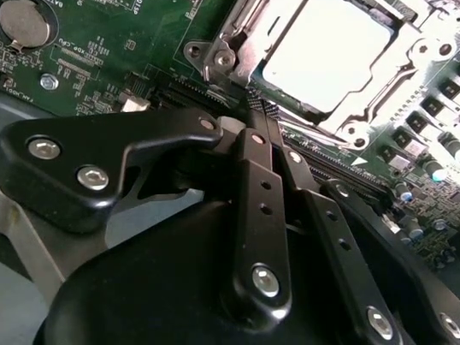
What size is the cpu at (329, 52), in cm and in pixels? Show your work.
True size ≈ 4.3 cm
Opposite edges: (299, 99), (358, 8)
Apparent size = sqrt((358 - 299)^2 + (99 - 8)^2) = 108 px
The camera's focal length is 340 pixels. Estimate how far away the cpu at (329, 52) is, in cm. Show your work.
Distance = focal length * true size / apparent size = 340 * 4.3 / 108 = 13.5 cm
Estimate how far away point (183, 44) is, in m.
0.147
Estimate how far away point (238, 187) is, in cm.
8.8
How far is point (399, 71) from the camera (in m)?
0.149
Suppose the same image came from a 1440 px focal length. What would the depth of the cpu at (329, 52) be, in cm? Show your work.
Distance = focal length * true size / apparent size = 1440 * 4.3 / 108 = 57.3 cm
